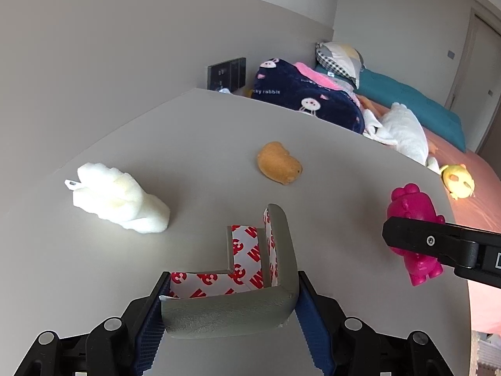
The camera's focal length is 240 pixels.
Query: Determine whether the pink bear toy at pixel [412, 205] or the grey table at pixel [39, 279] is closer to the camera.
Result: The pink bear toy
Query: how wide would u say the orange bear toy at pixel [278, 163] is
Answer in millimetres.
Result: 44 mm
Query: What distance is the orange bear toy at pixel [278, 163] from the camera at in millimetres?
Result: 218 mm
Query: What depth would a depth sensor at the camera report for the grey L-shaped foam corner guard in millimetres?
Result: 87 mm
